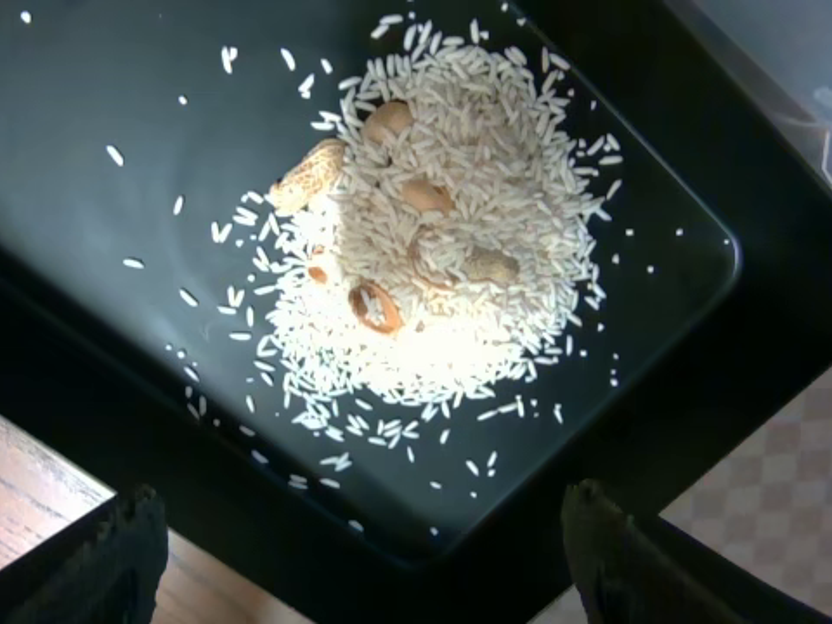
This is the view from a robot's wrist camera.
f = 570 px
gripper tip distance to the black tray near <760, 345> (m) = 0.145
